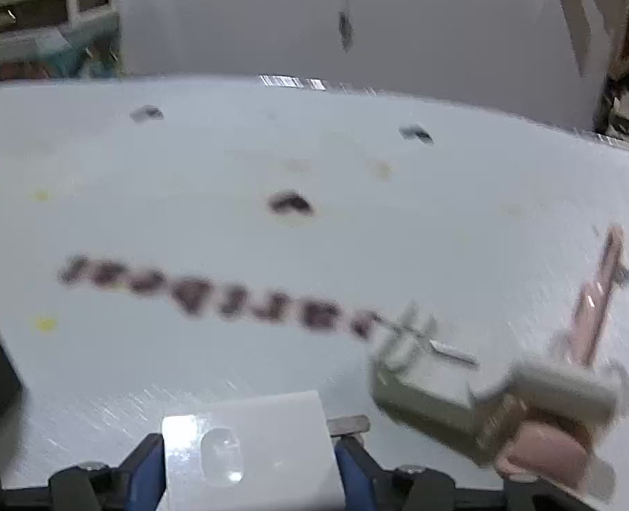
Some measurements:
distance camera the surface at column 555, row 441
Use mm. Tell me briefly. Around 175mm.
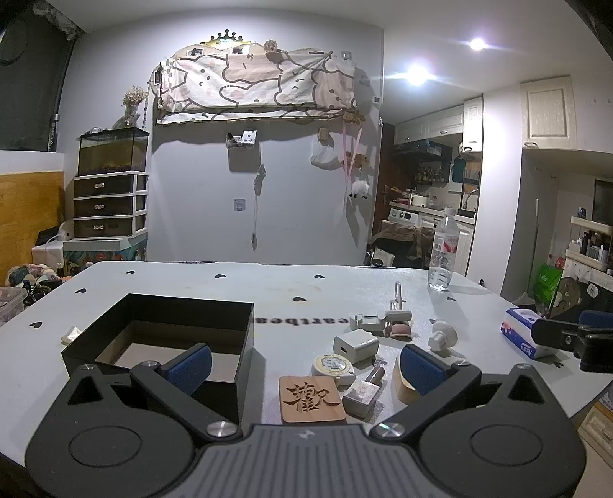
distance camera the surface at column 502, row 74
Use mm. Tell me briefly. Around 1164mm.
